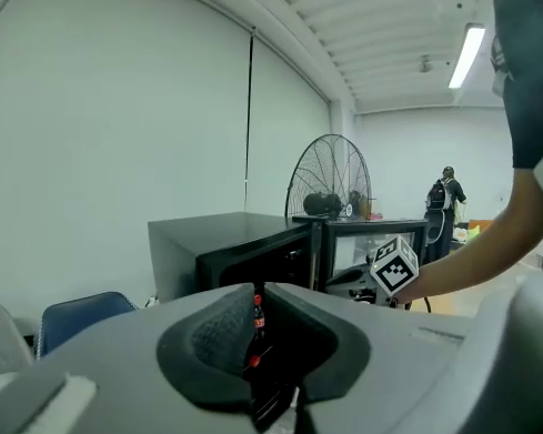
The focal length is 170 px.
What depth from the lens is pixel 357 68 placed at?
5.693 feet

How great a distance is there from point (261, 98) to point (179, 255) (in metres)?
1.392

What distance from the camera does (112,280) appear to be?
57.2cm

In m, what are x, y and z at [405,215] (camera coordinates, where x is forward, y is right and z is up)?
(2.539, 2.356, -0.026)

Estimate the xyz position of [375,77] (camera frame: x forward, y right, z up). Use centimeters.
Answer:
(184.1, 165.0, 209.0)

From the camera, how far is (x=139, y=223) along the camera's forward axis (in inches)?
26.09

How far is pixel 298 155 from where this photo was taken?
1.701 metres

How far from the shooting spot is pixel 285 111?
145.4cm

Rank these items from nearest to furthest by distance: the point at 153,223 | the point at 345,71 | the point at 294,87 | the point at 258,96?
the point at 153,223 < the point at 258,96 < the point at 294,87 < the point at 345,71

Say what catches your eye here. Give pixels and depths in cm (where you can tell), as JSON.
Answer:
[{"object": "dark bottle", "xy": [257, 319]}, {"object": "fridge", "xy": [229, 250], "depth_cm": 25.7}]

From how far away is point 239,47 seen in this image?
0.911m

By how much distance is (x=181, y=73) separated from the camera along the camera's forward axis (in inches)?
26.15

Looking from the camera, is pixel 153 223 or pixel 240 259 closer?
pixel 240 259

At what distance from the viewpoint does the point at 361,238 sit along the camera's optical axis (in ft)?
1.586

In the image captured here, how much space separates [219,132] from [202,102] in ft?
0.692

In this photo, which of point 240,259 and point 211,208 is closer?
point 240,259

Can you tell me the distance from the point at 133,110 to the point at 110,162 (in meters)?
0.271

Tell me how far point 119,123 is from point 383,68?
10.004 feet
